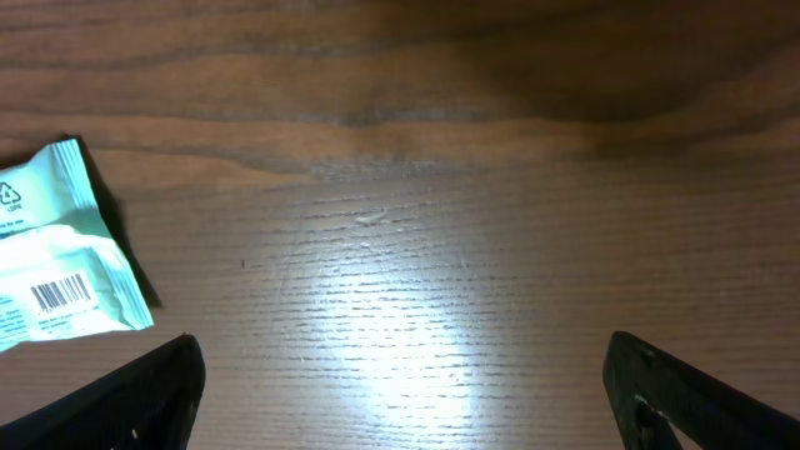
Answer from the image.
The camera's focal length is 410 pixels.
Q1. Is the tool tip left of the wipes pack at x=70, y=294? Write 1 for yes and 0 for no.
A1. 0

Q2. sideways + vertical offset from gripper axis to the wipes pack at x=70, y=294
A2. left by 14.1 centimeters; down by 2.9 centimeters

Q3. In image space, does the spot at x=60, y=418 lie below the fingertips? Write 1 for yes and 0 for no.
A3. 1

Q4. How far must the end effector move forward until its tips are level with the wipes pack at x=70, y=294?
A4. 7.2 centimeters

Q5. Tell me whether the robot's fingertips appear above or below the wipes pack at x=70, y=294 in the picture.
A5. below

